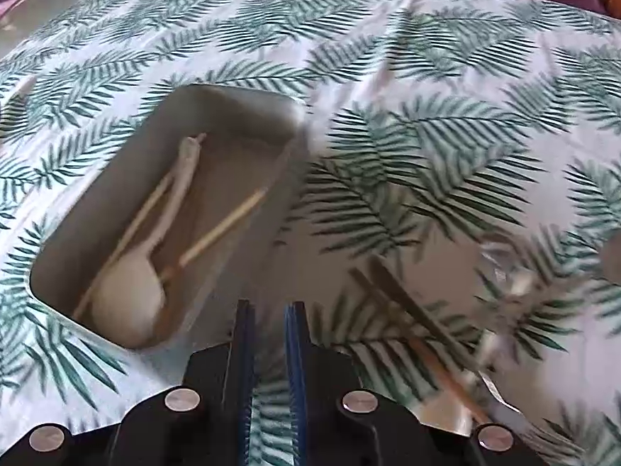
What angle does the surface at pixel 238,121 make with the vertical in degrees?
11

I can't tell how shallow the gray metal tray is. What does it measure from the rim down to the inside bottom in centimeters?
5.1

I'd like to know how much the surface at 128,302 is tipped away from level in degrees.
19

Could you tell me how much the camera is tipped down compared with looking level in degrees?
54

